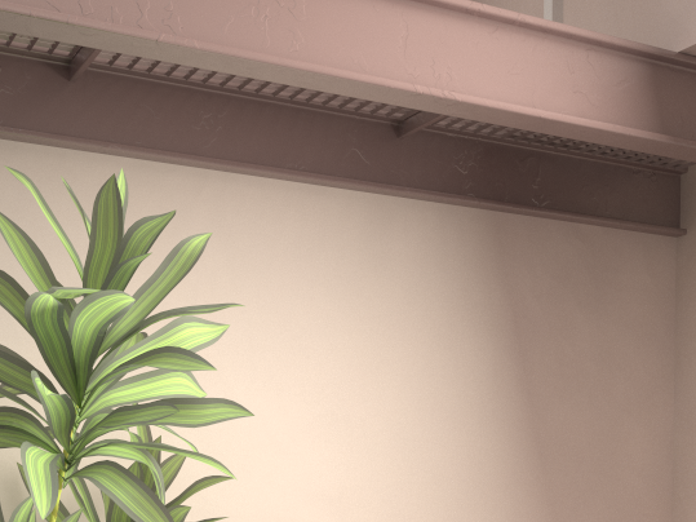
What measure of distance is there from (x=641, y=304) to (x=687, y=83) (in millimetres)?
937

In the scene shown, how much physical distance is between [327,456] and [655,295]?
124cm

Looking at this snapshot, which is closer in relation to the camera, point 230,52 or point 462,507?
point 230,52

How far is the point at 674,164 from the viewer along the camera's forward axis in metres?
3.66

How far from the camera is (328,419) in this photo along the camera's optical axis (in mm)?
3092

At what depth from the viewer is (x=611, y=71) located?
2774 millimetres

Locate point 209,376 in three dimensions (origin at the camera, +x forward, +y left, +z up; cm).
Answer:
(296, 35, -29)

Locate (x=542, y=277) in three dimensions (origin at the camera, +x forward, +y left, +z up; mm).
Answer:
(3485, -568, -47)

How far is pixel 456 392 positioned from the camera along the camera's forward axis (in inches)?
129

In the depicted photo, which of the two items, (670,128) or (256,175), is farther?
(256,175)

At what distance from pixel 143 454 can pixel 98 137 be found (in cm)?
89

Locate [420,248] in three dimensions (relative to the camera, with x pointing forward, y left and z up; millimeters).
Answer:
(3306, -198, 29)

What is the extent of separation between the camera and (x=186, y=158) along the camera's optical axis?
2987 mm

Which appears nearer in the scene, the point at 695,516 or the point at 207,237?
the point at 207,237

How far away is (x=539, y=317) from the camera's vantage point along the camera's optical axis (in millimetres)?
3458

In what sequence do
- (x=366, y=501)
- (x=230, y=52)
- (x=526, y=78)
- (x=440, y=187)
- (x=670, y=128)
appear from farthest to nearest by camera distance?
(x=440, y=187) > (x=366, y=501) > (x=670, y=128) > (x=526, y=78) > (x=230, y=52)

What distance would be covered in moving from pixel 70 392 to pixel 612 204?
198 cm

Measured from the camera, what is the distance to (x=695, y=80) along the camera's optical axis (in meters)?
2.89

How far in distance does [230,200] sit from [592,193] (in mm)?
1142

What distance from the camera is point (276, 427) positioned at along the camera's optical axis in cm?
302

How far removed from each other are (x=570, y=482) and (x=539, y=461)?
13 cm

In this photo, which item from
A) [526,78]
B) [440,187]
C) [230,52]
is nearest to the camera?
[230,52]

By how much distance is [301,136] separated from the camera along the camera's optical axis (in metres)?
3.18
